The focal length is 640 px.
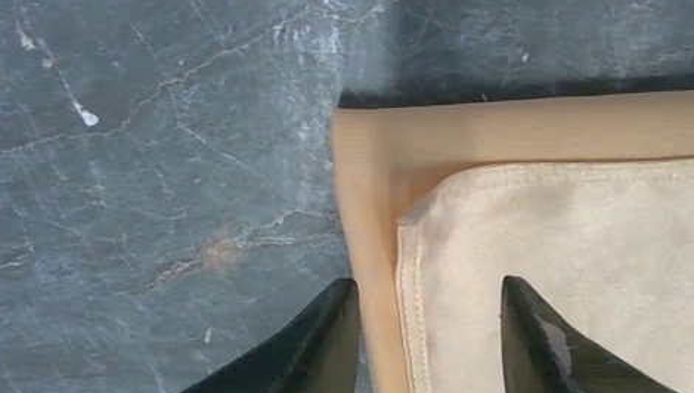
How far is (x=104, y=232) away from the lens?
21.8 cm

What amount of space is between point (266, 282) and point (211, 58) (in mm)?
76

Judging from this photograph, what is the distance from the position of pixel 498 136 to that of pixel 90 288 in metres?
0.15

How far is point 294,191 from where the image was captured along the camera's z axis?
200mm

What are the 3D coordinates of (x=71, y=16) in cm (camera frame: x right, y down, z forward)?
(-7.3, -4.8, 18.4)

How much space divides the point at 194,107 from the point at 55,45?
40 mm

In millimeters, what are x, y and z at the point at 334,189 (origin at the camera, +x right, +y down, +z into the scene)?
(-3, -2, 198)

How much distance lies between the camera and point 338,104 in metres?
0.18

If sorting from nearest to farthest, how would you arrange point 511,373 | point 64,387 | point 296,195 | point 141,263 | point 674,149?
point 511,373 < point 674,149 < point 296,195 < point 141,263 < point 64,387

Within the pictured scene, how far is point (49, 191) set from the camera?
0.698 feet

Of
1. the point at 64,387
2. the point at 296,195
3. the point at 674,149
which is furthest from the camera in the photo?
the point at 64,387

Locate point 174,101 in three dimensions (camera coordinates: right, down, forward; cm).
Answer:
(-4.8, -2.7, 19.2)

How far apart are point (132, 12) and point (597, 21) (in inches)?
4.89

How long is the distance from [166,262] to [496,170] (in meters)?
0.11

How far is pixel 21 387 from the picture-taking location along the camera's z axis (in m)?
0.26

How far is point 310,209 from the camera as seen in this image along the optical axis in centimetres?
20.2

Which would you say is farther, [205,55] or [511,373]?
[205,55]

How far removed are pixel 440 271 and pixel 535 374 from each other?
112 millimetres

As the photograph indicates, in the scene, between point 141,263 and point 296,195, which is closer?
point 296,195

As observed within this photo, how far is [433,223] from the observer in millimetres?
189

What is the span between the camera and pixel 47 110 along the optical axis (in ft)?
0.65

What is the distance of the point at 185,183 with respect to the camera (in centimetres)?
20.4

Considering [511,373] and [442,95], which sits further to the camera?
[442,95]
